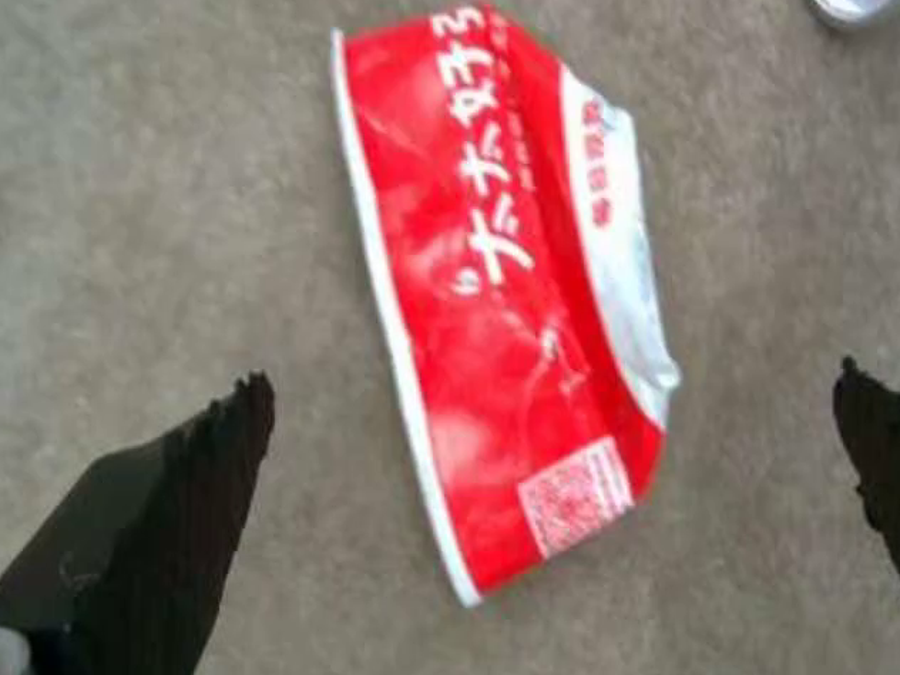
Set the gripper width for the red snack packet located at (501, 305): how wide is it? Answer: Around 93 millimetres
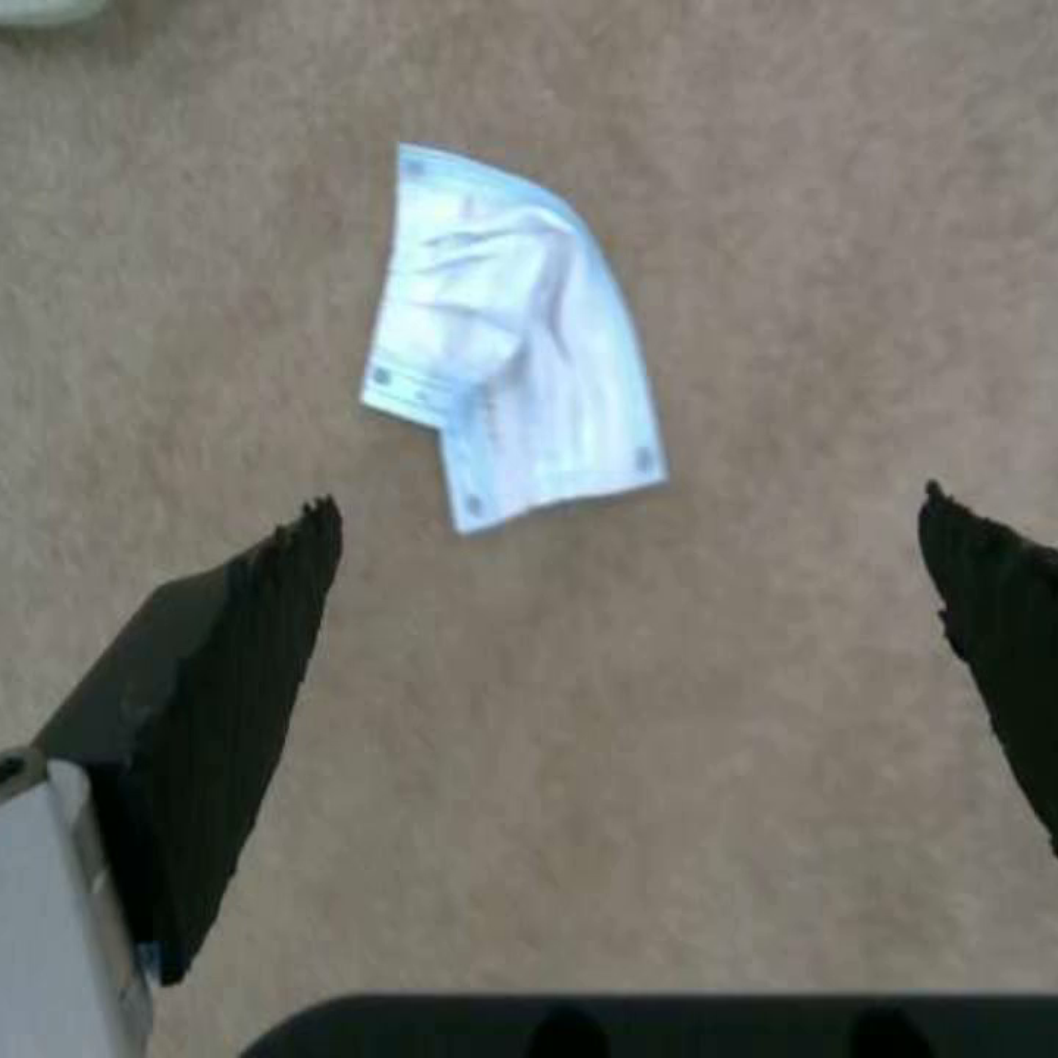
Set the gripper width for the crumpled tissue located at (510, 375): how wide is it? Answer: Around 107 millimetres
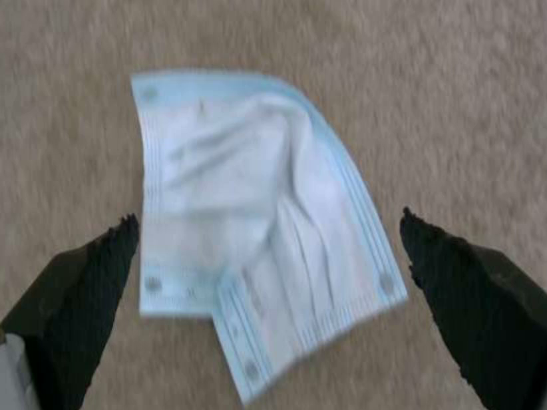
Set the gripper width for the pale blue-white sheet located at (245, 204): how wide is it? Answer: Around 101 millimetres
